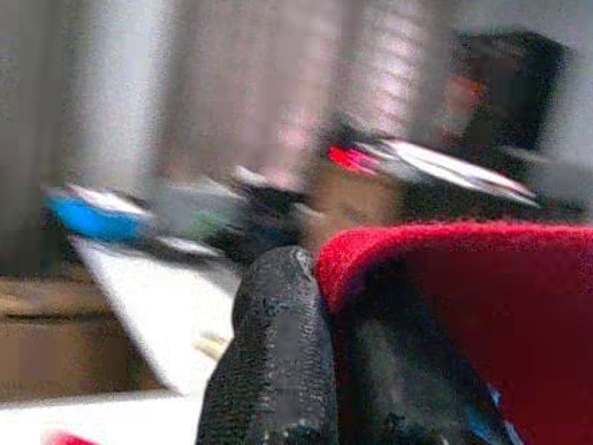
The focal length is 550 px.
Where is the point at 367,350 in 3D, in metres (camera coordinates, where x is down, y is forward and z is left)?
(0.015, 0.064, -0.008)

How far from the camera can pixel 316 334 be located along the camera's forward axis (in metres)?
0.065

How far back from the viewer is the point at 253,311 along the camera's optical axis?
0.069m

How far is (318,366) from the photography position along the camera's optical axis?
6.1 centimetres

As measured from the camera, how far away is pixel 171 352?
866mm

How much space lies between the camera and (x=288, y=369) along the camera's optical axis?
0.060 m

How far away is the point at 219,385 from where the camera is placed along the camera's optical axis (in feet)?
0.205

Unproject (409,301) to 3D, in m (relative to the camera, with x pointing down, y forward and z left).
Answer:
(0.010, 0.068, -0.014)

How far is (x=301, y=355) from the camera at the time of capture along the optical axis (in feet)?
0.203

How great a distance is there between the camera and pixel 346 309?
7.1 cm

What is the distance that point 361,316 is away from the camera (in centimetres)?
6.8
